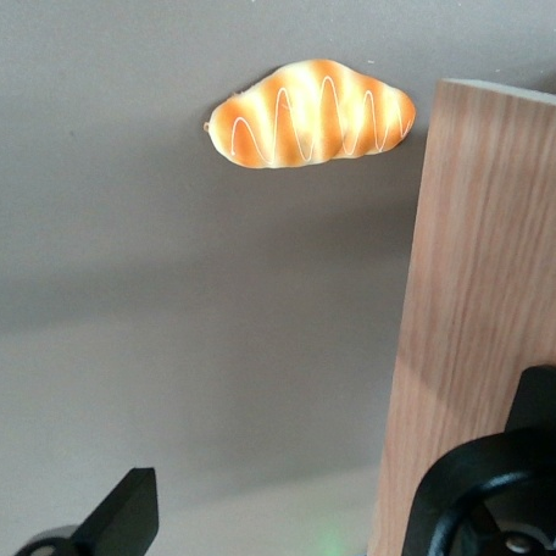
The longest visible dimension of the toy bread roll located at column 309, row 114 is 5.3 in.
Along the camera's viewing axis, the toy bread roll located at column 309, row 114 is 11.2 in out.
